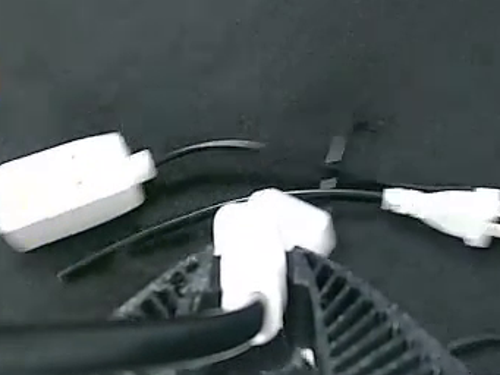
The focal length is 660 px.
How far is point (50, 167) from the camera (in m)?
0.250
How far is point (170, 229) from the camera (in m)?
0.258
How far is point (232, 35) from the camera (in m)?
0.306
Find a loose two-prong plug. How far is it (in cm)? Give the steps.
Position in the image: (461, 213)
Edge pixels: (460, 189), (460, 239)
Apparent size = 239 - 189 = 50 px
True size: about 1.9 cm
Depth = focal length * true size / apparent size = 660 * 1.9 / 50 = 25.1 cm
